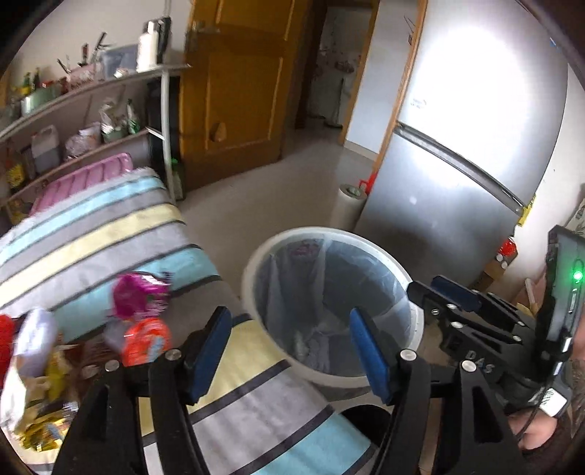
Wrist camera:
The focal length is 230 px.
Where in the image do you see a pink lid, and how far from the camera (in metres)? can't see any pink lid
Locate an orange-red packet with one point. x=146, y=340
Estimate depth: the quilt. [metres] not found
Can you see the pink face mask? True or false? false
